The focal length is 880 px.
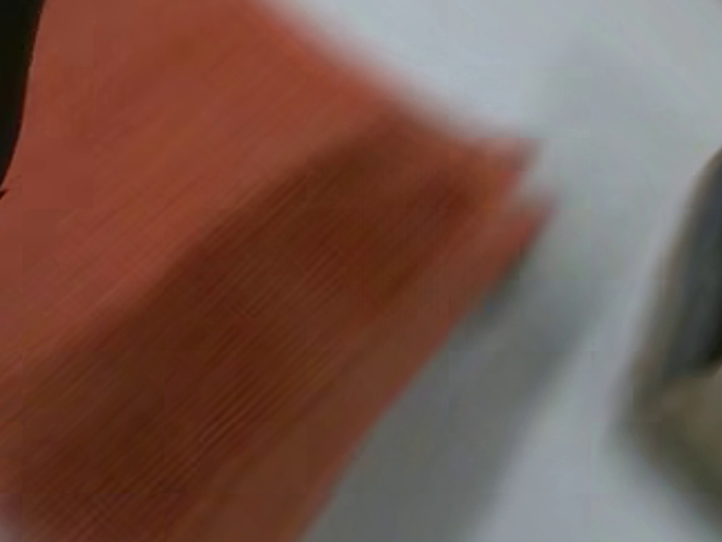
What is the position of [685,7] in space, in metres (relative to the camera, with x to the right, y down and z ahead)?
(0.227, -0.183, 0.578)

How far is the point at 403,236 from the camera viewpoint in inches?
13.18

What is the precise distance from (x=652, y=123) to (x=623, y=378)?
0.792ft

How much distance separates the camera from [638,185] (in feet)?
1.498

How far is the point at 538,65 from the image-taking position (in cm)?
50.0

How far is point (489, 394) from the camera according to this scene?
12.01 inches

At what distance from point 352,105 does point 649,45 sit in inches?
12.64

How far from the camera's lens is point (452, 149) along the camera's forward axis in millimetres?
382

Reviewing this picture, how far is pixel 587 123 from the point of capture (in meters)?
0.479

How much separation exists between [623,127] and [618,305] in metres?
0.169

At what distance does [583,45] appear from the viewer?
0.557 meters

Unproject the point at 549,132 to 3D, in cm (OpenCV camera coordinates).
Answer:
(9.9, -7.2, 44.6)

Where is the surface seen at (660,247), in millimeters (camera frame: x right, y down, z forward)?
(147, -11, 421)

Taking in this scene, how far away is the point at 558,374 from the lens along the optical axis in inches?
12.79

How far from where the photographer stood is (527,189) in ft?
1.291
